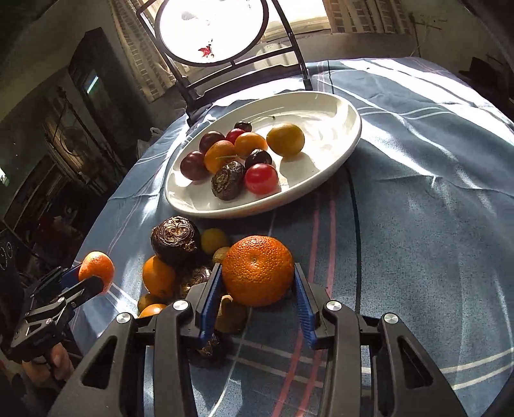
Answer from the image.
What gripper opening do I need for the dark wrinkled fruit near [227, 183] (millimeters)? Roughly is fine.
~41 mm

depth of the dark wrinkled fruit near [227, 183]
Measure in millimeters. Roughly is fine.
~192 mm

From this vantage point, how far off is the red cherry tomato near [261, 177] (millimeters)? Roughly is fine.
~171 mm

How far from the white oval plate near [331, 123] is the red cherry tomato near [261, 177] (millimeters)? Roughly is fine.
~132 mm

